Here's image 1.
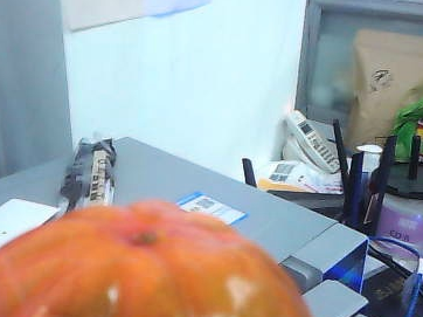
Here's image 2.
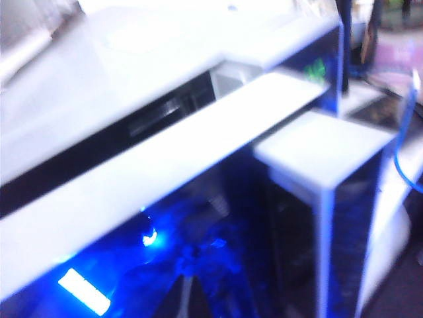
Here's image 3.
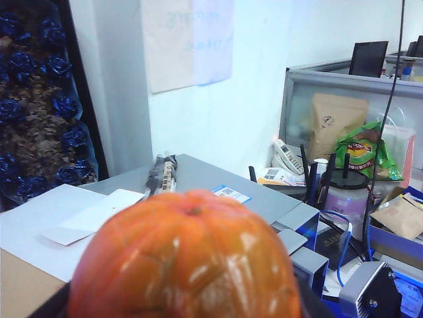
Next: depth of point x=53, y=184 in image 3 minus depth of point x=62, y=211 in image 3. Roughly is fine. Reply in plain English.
With point x=62, y=211 in image 3 set to zero depth, point x=53, y=184 in image 3 sits at 17 cm.

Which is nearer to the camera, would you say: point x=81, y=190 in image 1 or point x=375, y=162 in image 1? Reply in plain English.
Between point x=81, y=190 in image 1 and point x=375, y=162 in image 1, the lens is nearest to point x=81, y=190 in image 1.

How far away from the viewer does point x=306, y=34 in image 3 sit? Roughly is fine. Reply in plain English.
Point x=306, y=34 in image 3 is at a depth of 128 cm.

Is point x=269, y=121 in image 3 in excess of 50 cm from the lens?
Yes.

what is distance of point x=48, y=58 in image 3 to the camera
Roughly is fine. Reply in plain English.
Point x=48, y=58 in image 3 sits 59 cm from the camera.

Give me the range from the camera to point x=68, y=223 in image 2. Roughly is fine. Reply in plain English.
The camera depth at point x=68, y=223 in image 2 is 10 cm.

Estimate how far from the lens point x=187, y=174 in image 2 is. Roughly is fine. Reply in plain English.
Along the camera's viewing axis, point x=187, y=174 in image 2 is 10 cm out.

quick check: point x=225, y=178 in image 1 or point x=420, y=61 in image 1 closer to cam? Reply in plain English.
When point x=225, y=178 in image 1 and point x=420, y=61 in image 1 are compared by distance to the camera, the closer is point x=225, y=178 in image 1.

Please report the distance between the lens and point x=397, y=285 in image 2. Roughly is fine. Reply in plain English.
The distance between the lens and point x=397, y=285 in image 2 is 54 cm.

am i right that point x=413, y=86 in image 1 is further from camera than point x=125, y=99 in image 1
Yes.

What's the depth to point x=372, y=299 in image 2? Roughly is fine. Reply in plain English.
In camera coordinates, point x=372, y=299 in image 2 has a depth of 54 cm.

